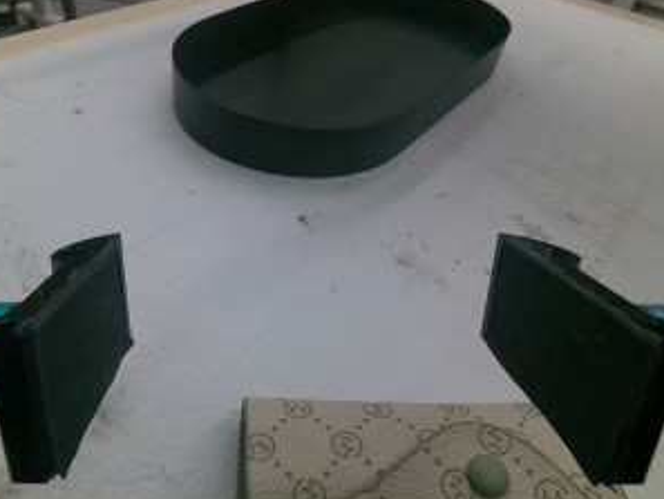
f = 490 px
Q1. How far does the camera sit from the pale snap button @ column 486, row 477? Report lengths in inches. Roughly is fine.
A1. 5

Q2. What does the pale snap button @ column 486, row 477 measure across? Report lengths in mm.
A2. 10

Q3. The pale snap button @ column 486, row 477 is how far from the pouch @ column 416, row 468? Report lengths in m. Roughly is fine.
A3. 0.02

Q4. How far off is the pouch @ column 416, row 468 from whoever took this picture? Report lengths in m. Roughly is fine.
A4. 0.13

